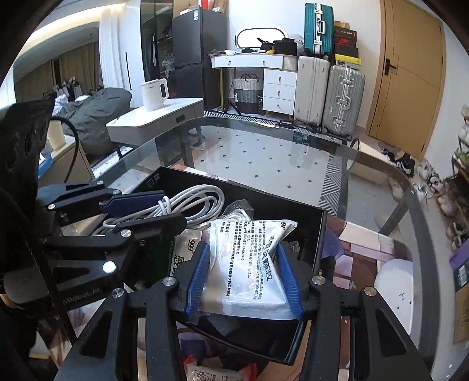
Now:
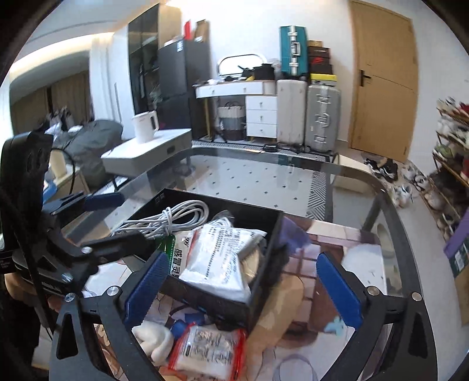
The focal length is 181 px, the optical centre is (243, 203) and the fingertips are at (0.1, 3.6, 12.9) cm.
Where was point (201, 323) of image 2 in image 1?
[201, 355]
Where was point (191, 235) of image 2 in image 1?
[197, 236]
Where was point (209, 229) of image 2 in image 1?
[221, 225]
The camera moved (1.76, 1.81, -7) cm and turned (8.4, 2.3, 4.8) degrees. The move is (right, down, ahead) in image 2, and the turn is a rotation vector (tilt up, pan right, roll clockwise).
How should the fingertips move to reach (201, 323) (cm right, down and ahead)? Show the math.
Same point in image 1: (201, 355)
Lens distortion: too large to triangulate
Estimated depth ~ 16.1 cm
Right of the camera ~ -4.5 cm
Down from the camera ~ 13.1 cm
From the fingertips = (right, down, depth) - fingertips = (-4.5, 13.1, 16.1) - (0.1, 3.6, 12.9) = (-4.6, 9.5, 3.2) cm
Would closing now pinch that exact spot? no
